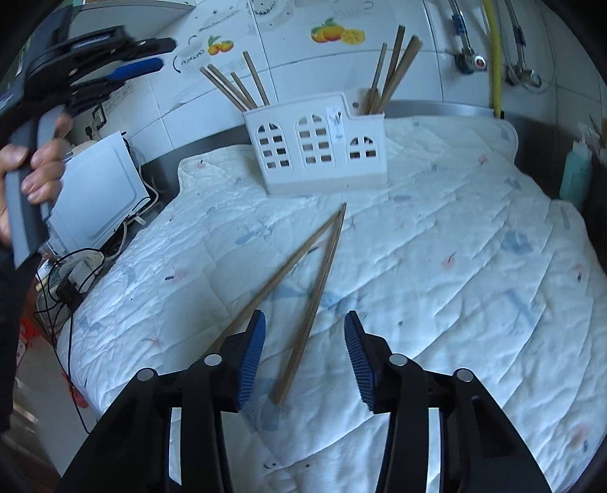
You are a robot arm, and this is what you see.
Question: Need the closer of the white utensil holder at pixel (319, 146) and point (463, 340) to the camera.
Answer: point (463, 340)

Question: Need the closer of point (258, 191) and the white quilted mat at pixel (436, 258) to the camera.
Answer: white quilted mat at pixel (436, 258)

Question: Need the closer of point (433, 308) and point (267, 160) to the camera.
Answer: point (433, 308)

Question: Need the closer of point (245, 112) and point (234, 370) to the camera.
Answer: point (234, 370)

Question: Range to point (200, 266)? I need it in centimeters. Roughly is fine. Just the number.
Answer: 26

